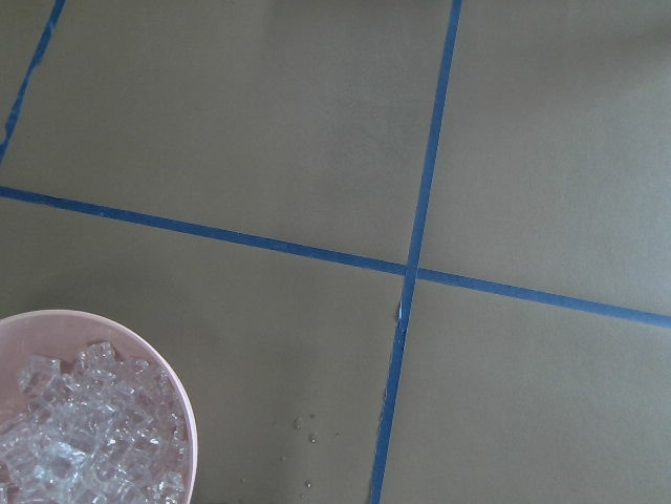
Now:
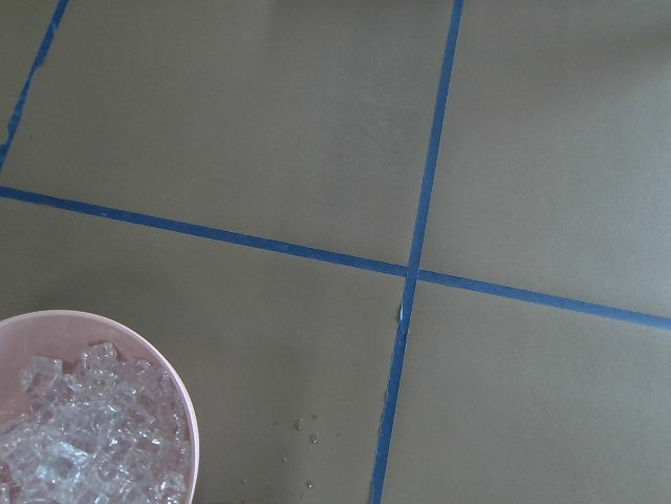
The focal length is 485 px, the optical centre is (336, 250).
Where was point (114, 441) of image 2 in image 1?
[112, 441]
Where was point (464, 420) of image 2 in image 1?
[464, 419]
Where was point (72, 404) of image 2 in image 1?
[70, 404]
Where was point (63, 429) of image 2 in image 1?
[61, 429]
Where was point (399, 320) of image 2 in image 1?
[398, 319]
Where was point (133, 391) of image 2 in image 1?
[131, 390]
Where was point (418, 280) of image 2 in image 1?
[418, 279]
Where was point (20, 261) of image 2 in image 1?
[18, 261]
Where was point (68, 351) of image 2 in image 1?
[66, 350]
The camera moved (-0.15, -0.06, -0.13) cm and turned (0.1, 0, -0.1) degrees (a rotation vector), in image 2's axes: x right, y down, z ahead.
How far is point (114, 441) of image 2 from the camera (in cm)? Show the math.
Match in image 1: (112, 441)
Lens distortion: small
Without the rotation = (112, 441) rotated by (-0.1, 0, 0.1) degrees = (112, 442)
Disparity in x = 112 - 114 = -2 px, too small to triangulate
Estimated depth ~ 36.2 cm
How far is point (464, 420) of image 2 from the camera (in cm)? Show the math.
Match in image 1: (464, 419)
Lens distortion: small
Without the rotation = (464, 419) rotated by (-0.1, 0, 0.1) degrees = (464, 420)
Disparity in x = 464 - 464 = 0 px, too small to triangulate
Estimated depth ~ 41.5 cm
